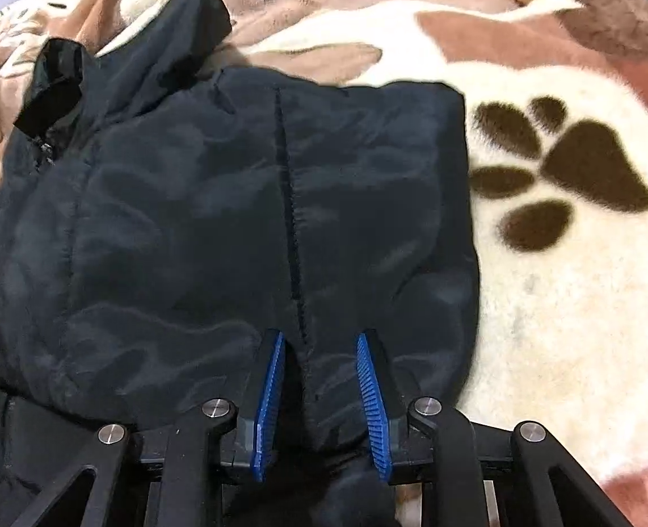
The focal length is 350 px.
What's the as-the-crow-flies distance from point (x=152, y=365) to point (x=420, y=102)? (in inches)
6.3 inches

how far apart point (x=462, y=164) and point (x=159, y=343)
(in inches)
5.8 inches

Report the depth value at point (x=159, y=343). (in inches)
4.9 inches

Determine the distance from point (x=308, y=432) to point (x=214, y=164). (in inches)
4.8 inches

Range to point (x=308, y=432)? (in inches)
4.2 inches

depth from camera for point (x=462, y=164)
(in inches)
5.5 inches

